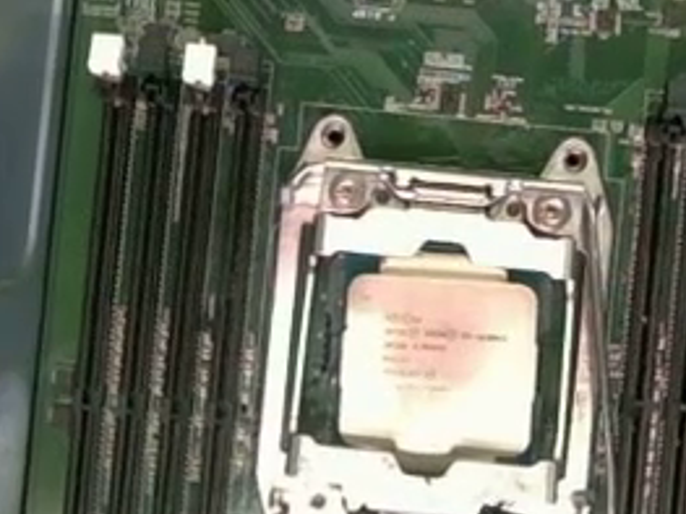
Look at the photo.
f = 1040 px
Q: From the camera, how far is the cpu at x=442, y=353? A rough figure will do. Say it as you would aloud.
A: nine inches
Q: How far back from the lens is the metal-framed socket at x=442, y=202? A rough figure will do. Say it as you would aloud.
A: nine inches
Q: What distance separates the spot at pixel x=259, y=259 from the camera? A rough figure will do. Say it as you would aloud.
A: nine inches
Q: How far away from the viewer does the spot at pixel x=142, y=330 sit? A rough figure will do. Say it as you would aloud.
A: ten inches
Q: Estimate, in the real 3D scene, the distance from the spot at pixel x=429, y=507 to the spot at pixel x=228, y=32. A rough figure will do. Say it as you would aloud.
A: five inches
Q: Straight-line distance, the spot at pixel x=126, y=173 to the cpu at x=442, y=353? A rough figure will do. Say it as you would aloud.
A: three inches
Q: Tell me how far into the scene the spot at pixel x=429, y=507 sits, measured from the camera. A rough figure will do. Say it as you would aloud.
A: nine inches
